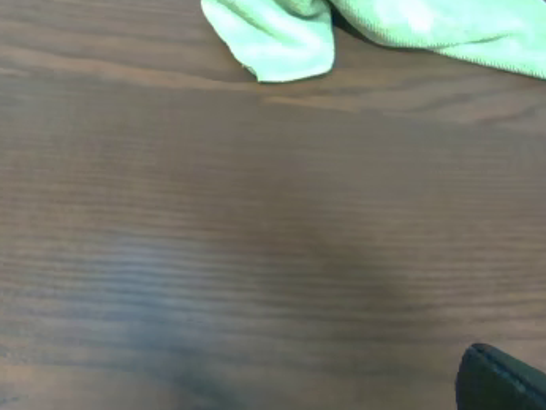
Pixel x=469, y=401 has a depth from the camera of 3.9 in.
Pixel x=29, y=307 has a depth from the camera of 8.0 in.
Pixel x=296, y=165 has a depth from the camera of 11.4 in.
Pixel x=320, y=393 has a depth from the camera of 8.5 in.
Pixel x=64, y=266 has a depth from the camera of 8.6 in.
Pixel x=534, y=236 has a depth from the camera of 11.8 in.
From where the picture was taken, pixel x=307, y=100 is about 12.7 in away.
